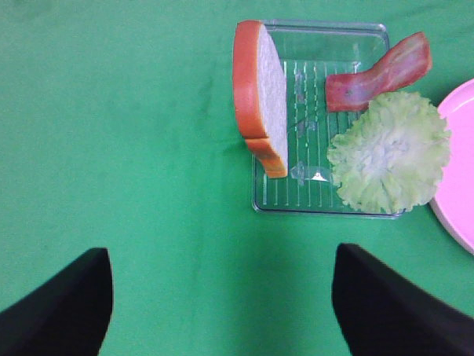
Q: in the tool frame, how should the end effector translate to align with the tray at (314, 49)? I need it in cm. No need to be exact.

10 centimetres to the right / 5 centimetres up

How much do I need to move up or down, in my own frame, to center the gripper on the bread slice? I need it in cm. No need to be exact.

4 centimetres up

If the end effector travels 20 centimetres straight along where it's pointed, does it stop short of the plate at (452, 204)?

yes

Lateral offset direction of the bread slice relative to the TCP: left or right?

right

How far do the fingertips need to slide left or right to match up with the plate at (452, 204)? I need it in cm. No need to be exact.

23 centimetres to the right

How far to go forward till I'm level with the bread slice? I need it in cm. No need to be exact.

about 19 centimetres

